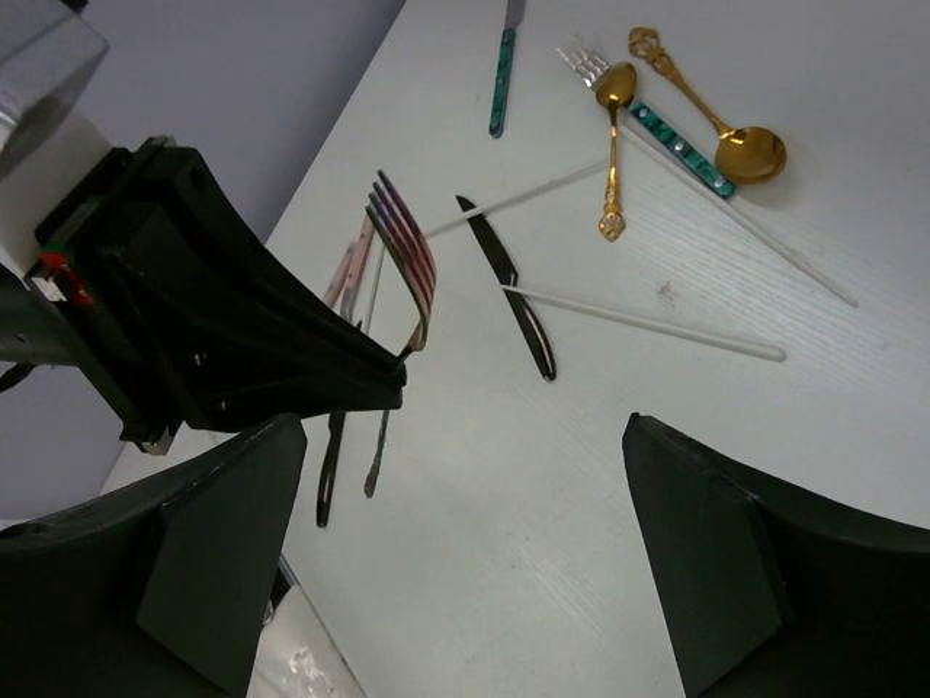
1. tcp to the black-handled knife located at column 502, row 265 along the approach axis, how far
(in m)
Looks like 0.316 meters.
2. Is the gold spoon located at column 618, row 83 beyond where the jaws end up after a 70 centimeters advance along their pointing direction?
nope
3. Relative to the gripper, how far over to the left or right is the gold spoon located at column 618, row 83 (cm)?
It comes to 13.1 centimeters right.
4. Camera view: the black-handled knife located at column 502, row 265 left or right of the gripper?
Right for the black-handled knife located at column 502, row 265.
